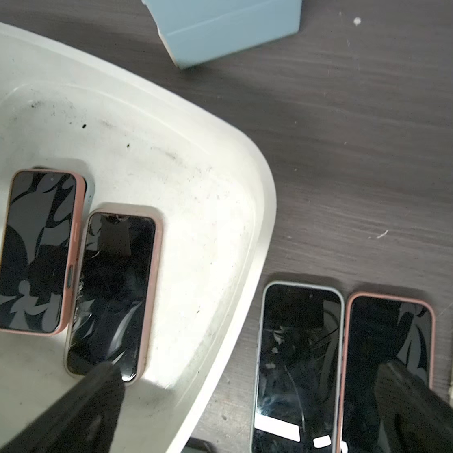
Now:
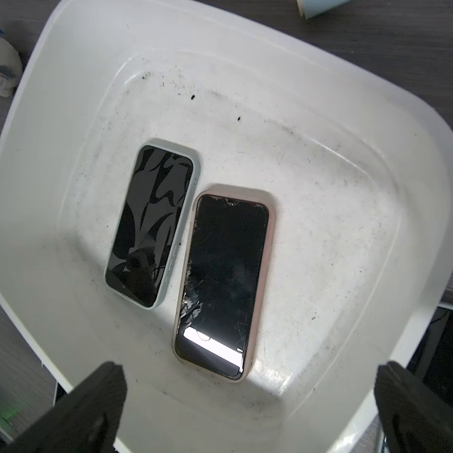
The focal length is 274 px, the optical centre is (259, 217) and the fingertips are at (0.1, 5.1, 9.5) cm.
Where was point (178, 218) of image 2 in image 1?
[70, 236]
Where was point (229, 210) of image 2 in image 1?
[119, 225]
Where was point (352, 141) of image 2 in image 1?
[219, 164]
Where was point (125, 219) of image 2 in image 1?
[11, 244]
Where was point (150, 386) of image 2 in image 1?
[37, 407]
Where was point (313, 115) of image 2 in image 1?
[188, 144]
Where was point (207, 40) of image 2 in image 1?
[91, 79]
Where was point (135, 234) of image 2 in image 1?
[27, 258]
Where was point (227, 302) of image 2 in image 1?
[119, 310]
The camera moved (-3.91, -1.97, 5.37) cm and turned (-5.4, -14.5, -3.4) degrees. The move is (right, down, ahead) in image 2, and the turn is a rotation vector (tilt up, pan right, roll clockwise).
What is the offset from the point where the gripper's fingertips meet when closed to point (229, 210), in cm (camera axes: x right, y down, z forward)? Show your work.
In image 1: (119, 225)
Lens distortion: small
Without the rotation = (119, 225) rotated by (5.4, 14.5, 3.4) degrees = (198, 194)
Disparity in x = 198 - 229 = -31 px
Pixels from centre = 198 - 259 = -61 px
Depth = (focal length * move right - pixels from centre * move ahead) / disparity = (274 * (-3.91) - (-61) * 5.37) / (-31) = (-1071.34 - (-327.57)) / (-31) = -743.77 / (-31) = 24.0 cm
Right of the camera = (x - centre x) * depth / focal length = (229 - 259) * 24.0 / 274 = -2.6 cm
Down from the camera = (y - centre y) * depth / focal length = (210 - 217) * 24.0 / 274 = -0.6 cm
Offset = (right, down, depth) - fingertips = (-2.6, -0.6, 24.0) - (0.1, 5.1, 9.5) = (-2.7, -5.7, 14.5) cm
Would closing now pinch that exact spot? no
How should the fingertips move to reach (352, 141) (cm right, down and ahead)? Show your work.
In image 1: (219, 164)
Lens distortion: small
Without the rotation = (219, 164) rotated by (5.4, 14.5, 3.4) degrees = (293, 136)
Disparity in x = 293 - 352 = -59 px
Pixels from centre = 293 - 259 = 34 px
Depth = (focal length * move right - pixels from centre * move ahead) / disparity = (274 * (-3.91) - 34 * 5.37) / (-59) = (-1071.34 - 182.58) / (-59) = -1253.92 / (-59) = 21.3 cm
Right of the camera ≈ 7.3 cm
Down from the camera ≈ -5.5 cm
Offset = (right, down, depth) - fingertips = (7.3, -5.5, 21.3) - (0.1, 5.1, 9.5) = (7.2, -10.6, 11.8) cm
Would closing now pinch that exact spot? no
